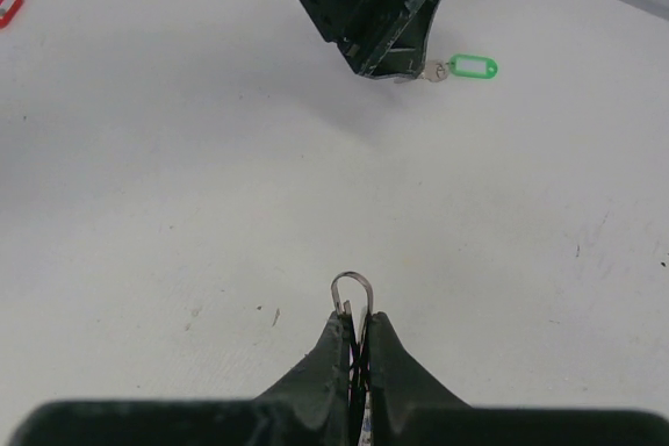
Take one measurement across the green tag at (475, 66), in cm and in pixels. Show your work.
Actual size ≈ 4.8 cm
Opposite edges: (449, 63), (498, 70)
Apparent size = sqrt((498 - 449)^2 + (70 - 63)^2) = 49 px
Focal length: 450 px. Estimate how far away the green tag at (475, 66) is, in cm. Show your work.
Distance from the camera = focal length * actual size / apparent size = 450 * 4.8 / 49 = 44.1 cm
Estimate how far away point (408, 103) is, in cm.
43.7
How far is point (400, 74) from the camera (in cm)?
34.7
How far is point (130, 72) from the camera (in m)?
0.449
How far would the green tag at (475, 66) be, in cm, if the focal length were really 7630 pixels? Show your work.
Distance from the camera = focal length * actual size / apparent size = 7630 * 4.8 / 49 = 747.4 cm
